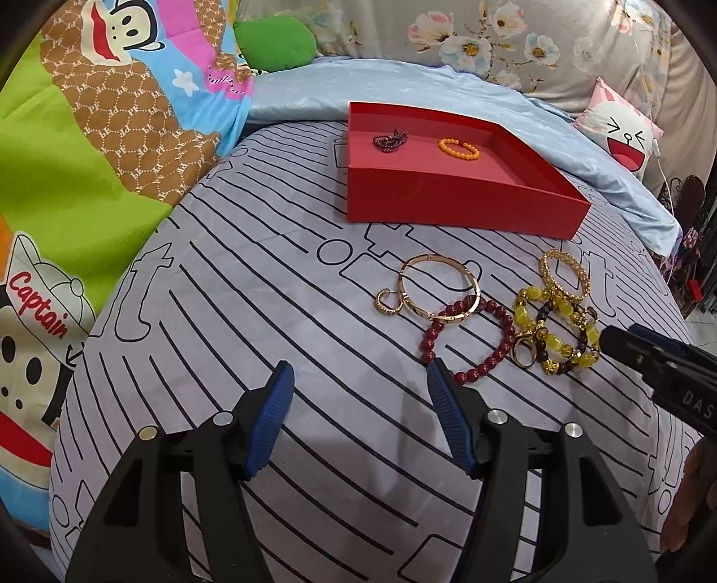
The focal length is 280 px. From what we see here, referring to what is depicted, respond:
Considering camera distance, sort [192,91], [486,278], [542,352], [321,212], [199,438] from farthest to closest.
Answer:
[192,91], [321,212], [486,278], [542,352], [199,438]

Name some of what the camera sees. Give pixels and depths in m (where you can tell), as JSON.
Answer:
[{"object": "cartoon monkey blanket", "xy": [103, 148]}, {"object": "red tray", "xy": [457, 198], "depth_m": 0.200}, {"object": "green cushion", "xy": [274, 44]}]

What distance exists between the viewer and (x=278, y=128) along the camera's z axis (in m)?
0.37

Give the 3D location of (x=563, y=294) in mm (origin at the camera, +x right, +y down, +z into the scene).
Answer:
(165, 2, 178)

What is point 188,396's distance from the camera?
0.406ft

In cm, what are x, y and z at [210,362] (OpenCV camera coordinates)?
(-8.5, 4.0, 13.9)

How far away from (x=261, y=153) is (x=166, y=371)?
0.28m

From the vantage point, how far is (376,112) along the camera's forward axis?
0.34m

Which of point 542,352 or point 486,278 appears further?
point 486,278

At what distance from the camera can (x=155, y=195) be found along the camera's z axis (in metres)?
0.24

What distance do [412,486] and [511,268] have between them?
17.6 cm

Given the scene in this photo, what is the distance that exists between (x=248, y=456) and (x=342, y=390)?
3.09 inches

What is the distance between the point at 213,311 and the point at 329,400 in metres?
0.09

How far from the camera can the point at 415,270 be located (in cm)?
19.1

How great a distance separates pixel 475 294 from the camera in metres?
0.17

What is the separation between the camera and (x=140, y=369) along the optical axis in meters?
0.13

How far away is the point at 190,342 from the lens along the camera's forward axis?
144 millimetres

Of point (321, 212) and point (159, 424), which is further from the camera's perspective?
point (321, 212)
